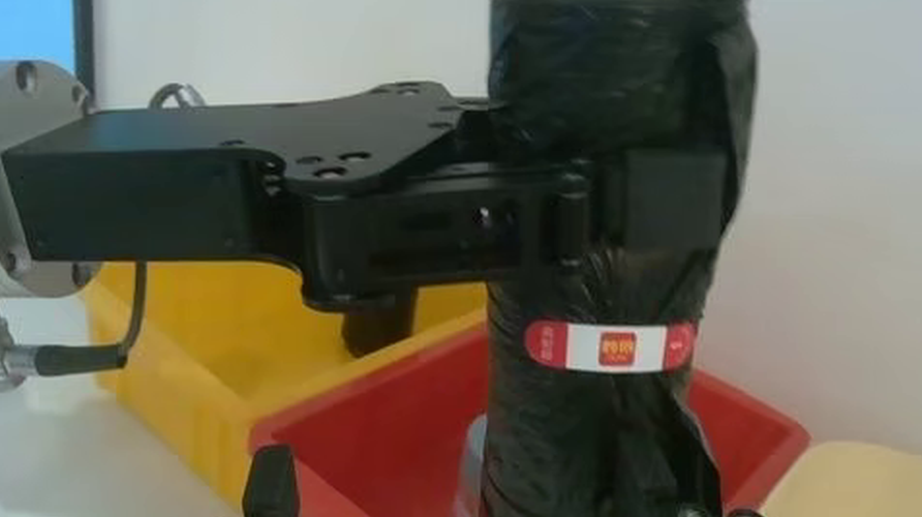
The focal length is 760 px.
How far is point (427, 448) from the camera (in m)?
0.433
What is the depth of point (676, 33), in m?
0.130
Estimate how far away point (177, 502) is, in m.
0.377
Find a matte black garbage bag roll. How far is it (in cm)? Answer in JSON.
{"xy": [601, 72], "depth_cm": 13.3}
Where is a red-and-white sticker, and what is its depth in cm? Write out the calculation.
Pixel: (574, 347)
Endpoints: (525, 346), (692, 349)
Size in the image = sqrt((692 - 525)^2 + (349 - 346)^2) = 167 px
Real size: about 3.5 cm
Depth = focal length * real size / size in the image = 760 * 3.5 / 167 = 15.9 cm
